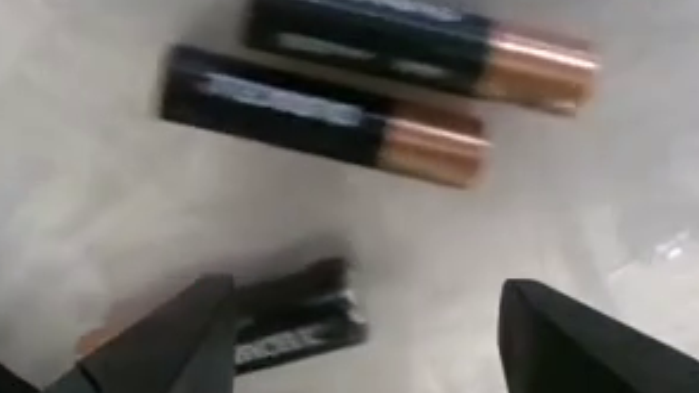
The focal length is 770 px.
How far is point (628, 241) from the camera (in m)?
0.12
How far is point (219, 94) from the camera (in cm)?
9.8
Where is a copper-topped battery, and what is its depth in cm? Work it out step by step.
Pixel: (331, 22)
Endpoints: (251, 5), (592, 82)
Span in pixels = √((592 − 251)² + (82 − 5)²) = 350 px
Physical span ≈ 4.2 cm
Depth = focal length × physical span ÷ span in pixels = 770 × 4.2 ÷ 350 = 9.2 cm
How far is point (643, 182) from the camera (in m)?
0.11
